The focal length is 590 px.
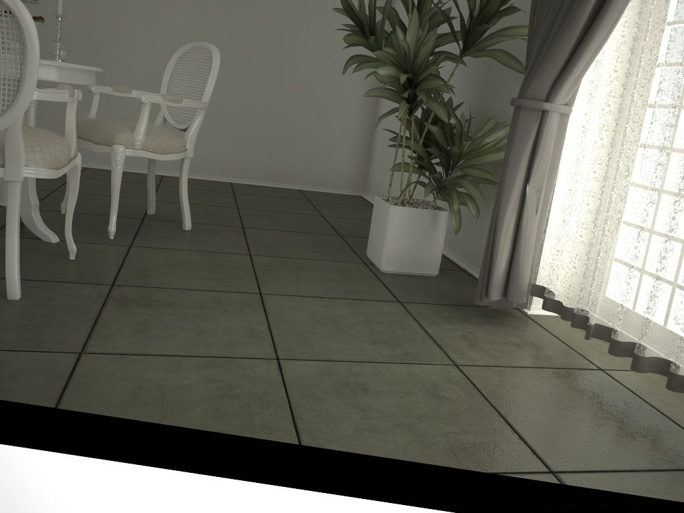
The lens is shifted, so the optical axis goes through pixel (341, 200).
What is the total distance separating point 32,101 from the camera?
268 cm

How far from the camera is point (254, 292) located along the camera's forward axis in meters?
2.47

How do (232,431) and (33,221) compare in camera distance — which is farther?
(33,221)

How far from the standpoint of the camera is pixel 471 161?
2.99 meters

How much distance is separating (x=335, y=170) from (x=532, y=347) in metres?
3.42

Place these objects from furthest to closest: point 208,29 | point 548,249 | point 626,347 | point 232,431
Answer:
point 208,29 > point 548,249 > point 626,347 > point 232,431

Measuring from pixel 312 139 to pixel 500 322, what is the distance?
3.21 metres

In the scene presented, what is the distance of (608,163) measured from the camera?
2190 mm

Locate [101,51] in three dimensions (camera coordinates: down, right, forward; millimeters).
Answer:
(-1230, -1982, 4868)

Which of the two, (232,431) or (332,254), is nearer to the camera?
(232,431)

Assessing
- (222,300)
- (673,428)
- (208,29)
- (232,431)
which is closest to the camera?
(232,431)

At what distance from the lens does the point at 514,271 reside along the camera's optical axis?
7.98 feet

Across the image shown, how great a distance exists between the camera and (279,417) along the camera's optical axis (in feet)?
5.05

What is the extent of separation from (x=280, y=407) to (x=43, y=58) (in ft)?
14.0

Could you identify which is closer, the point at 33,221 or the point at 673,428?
the point at 673,428

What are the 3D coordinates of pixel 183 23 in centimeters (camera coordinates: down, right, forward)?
(-149, -134, 497)

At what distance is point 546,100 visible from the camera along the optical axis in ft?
7.66

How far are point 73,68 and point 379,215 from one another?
1.62 meters

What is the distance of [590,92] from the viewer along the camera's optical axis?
2316 millimetres

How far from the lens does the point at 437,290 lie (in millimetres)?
2864

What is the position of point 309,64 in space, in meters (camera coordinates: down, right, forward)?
(-1.22, -0.29, 5.26)

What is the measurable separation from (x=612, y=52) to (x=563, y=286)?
0.95 m

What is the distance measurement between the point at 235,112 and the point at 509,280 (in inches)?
134
